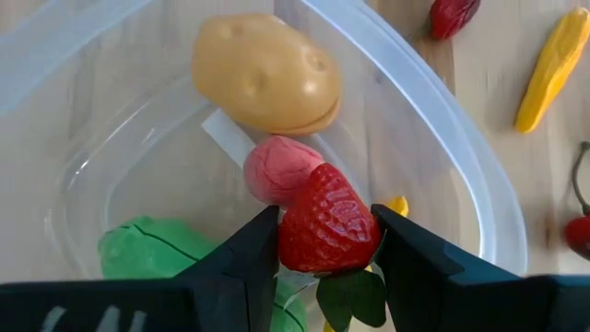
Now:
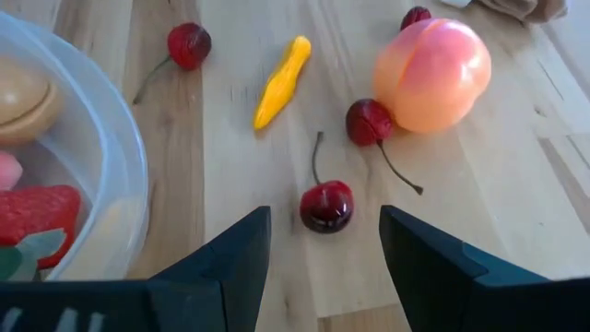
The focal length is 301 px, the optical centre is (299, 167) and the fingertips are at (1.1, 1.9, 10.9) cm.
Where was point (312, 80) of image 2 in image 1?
[582, 71]
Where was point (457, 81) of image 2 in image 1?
out of view
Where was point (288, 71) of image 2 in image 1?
[568, 61]
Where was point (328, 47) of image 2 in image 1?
out of view
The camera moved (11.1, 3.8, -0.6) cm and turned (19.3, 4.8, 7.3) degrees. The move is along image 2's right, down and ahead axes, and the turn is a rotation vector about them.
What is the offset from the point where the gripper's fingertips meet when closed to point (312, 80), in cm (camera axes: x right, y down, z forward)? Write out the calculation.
Same point in image 1: (582, 71)
Lens distortion: small
With the camera's turn undone = (582, 71) rotated by (-19.3, -4.8, -7.3) degrees = (517, 149)
Disparity in x = 517 - 312 = 205 px
Pixels from centre = 517 - 299 = 218 px
Depth = (focal length * move right - pixels from centre * move ahead) / disparity = (301 * 11.1 - 218 * (-0.6)) / 205 = (3341.1 - (-130.8)) / 205 = 3471.9 / 205 = 16.9 cm
Right of the camera = (x - centre x) * depth / focal length = (312 - 299) * 16.9 / 301 = 0.7 cm
Down from the camera = (y - centre y) * depth / focal length = (80 - 167) * 16.9 / 301 = -4.9 cm
Offset = (right, down, depth) - fingertips = (0.7, -4.9, 16.9) - (1.1, 1.9, 10.9) = (-0.4, -6.8, 6.0) cm
Between the fingers? no
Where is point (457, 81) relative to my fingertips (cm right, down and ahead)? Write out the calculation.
Same point in image 1: out of view, so can't triangulate
Depth by eye ~ 12.6 cm
Right of the camera = (x - centre x) * depth / focal length = (457 - 299) * 12.6 / 301 = 6.6 cm
Down from the camera = (y - centre y) * depth / focal length = (81 - 167) * 12.6 / 301 = -3.6 cm
Offset = (right, down, depth) - fingertips = (6.6, -3.6, 12.6) - (1.1, 1.9, 10.9) = (5.5, -5.5, 1.7) cm
Between the fingers? no
